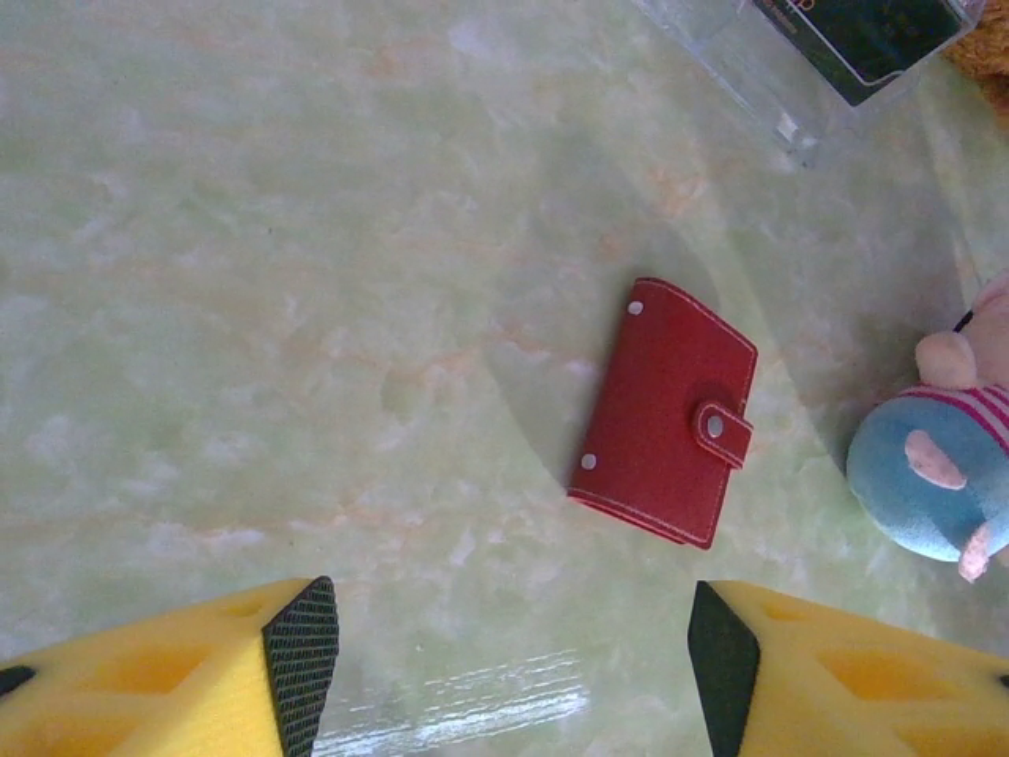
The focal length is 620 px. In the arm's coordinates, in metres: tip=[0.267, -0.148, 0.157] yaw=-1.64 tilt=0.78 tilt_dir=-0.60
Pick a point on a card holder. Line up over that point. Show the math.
Card holder: at (662, 413)
Where the gripper would land: (335, 508)
Gap right in the image ≈ 0.135 m
Gap up in the image ≈ 0.038 m
Image right, in the arm's axes = (cos(yaw), sin(yaw)) = (cos(-1.64), sin(-1.64)) = (-0.069, -0.998)
Image up, in the arm's axes = (-sin(yaw), cos(yaw)) = (0.998, -0.069)
Move = gap right × image right + gap up × image up = 0.135 × (-0.069, -0.998) + 0.038 × (0.998, -0.069) = (0.029, -0.137) m
Goal = tip + move = (0.267, -0.148) + (0.029, -0.137) = (0.296, -0.285) m
Distance to move = √(0.029² + (-0.137)²) = 0.140 m
Lined up before moving (within 0.02 m)? 0.140 ≥ 0.02, so no
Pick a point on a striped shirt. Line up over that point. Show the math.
Striped shirt: at (987, 406)
Where the gripper would land: (335, 508)
Gap right in the image ≈ 0.300 m
Gap up in the image ≈ 0.047 m
Image right, in the arm's axes = (cos(yaw), sin(yaw)) = (cos(-1.64), sin(-1.64)) = (-0.069, -0.998)
Image up, in the arm's axes = (-sin(yaw), cos(yaw)) = (0.998, -0.069)
Move = gap right × image right + gap up × image up = 0.300 × (-0.069, -0.998) + 0.047 × (0.998, -0.069) = (0.026, -0.303) m
Goal = tip + move = (0.267, -0.148) + (0.026, -0.303) = (0.293, -0.451) m
Distance to move = √(0.026² + (-0.303)²) = 0.304 m
Lined up before moving (within 0.02 m)? 0.304 ≥ 0.02, so no
